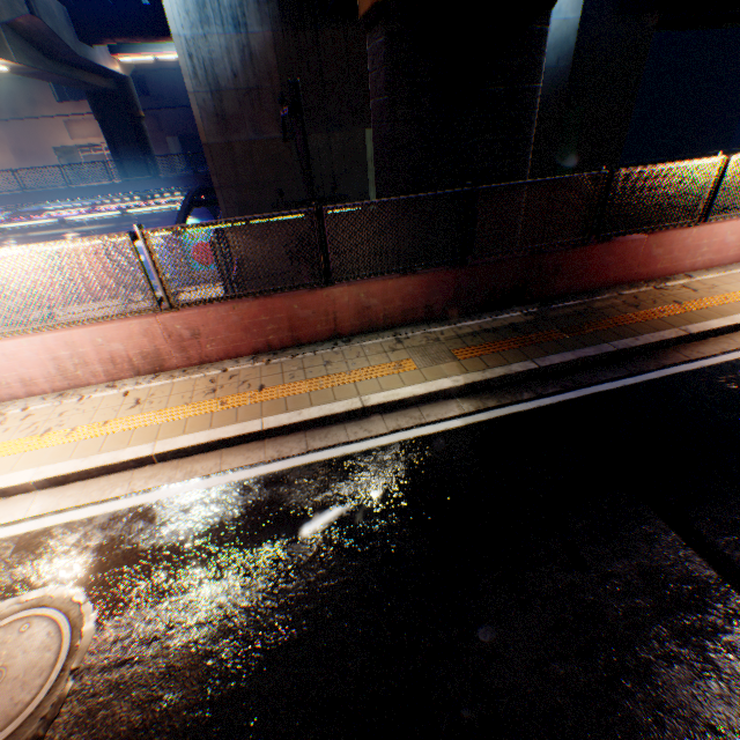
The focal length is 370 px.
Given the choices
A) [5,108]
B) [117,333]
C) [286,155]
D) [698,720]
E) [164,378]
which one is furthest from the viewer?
[5,108]

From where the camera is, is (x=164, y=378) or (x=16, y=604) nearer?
(x=16, y=604)

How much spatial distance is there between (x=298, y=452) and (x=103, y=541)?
223 centimetres

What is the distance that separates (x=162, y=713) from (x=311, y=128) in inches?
653

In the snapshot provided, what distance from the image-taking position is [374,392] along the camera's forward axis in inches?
212

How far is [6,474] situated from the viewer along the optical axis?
4.56 metres

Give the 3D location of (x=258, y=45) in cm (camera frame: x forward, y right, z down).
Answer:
(1266, -382, -1109)

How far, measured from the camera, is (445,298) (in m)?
6.84

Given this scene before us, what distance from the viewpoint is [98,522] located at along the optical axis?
4.14 meters

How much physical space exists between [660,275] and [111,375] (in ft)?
35.3

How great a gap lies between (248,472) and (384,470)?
5.55 feet

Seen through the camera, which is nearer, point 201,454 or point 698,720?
point 698,720

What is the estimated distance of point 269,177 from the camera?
14797mm

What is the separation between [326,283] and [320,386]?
6.01 feet

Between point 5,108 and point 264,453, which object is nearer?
point 264,453

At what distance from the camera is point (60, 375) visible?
5.81 m

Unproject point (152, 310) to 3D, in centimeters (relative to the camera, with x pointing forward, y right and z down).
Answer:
(563, -332, -91)

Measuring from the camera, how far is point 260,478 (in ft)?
14.7

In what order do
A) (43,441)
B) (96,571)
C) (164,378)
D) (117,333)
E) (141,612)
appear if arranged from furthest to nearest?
(164,378)
(117,333)
(43,441)
(96,571)
(141,612)

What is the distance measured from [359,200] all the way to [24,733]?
1685 cm

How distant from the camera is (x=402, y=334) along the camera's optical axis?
676 cm

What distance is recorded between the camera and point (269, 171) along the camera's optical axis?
48.2 feet

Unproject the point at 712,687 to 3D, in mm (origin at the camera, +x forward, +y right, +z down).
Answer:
(2617, 2425, 2245)
